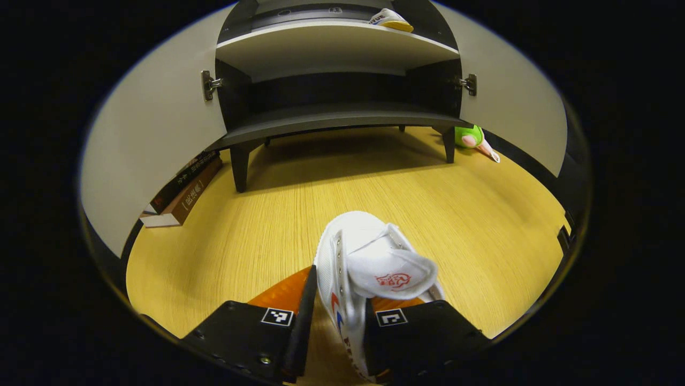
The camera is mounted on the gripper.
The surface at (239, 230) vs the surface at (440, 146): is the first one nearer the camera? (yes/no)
yes
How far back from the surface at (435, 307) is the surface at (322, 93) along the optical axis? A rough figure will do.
318 mm
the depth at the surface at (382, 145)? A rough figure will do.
416 mm
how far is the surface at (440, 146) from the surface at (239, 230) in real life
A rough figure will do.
523 mm
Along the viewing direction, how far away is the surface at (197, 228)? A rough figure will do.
212 mm
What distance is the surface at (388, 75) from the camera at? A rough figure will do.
373 mm
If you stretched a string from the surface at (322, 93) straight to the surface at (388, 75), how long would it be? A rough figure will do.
211 mm
